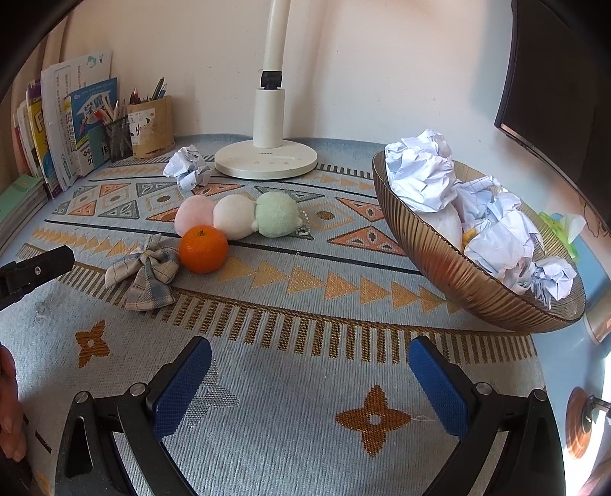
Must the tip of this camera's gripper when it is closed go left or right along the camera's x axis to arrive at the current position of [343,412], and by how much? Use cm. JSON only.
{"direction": "right", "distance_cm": 1.9}

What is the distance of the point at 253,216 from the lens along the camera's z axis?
0.19 metres

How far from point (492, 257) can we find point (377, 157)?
0.471ft

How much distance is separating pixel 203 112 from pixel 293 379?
0.49 metres

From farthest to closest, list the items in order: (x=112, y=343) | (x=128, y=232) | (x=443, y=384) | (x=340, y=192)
(x=340, y=192) → (x=128, y=232) → (x=112, y=343) → (x=443, y=384)

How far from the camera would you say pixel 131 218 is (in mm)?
213

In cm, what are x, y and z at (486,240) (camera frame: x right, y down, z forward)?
(11.2, -1.9, 11.6)

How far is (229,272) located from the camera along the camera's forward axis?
175mm

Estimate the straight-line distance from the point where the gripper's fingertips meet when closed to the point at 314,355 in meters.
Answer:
0.02

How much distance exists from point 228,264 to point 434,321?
169mm

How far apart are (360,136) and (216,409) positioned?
0.45 metres

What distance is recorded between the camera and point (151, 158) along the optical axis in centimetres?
34.4

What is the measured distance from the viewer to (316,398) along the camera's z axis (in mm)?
119

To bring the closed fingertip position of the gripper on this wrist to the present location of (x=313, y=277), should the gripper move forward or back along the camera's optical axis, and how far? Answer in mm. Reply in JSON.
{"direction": "forward", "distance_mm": 52}

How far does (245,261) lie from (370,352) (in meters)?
0.12

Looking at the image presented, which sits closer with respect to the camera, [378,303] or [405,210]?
[405,210]

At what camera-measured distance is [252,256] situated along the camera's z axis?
19.0 cm

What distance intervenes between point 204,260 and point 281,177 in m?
0.17

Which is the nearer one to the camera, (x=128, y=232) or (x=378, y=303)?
(x=378, y=303)

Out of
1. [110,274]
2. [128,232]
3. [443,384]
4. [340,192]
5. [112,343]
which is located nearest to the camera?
[443,384]

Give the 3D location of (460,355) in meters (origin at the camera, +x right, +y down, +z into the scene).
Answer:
(0.114, 0.063, 0.142)

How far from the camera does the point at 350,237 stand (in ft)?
0.73

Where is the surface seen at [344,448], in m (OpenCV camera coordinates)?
(0.019, 0.095, 0.099)

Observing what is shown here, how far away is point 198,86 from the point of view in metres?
0.32

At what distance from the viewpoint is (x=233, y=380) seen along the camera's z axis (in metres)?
0.12

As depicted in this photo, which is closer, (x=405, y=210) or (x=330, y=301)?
(x=405, y=210)

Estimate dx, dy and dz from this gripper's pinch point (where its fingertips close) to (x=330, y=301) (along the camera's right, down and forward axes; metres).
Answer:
(0.015, -0.015, 0.038)
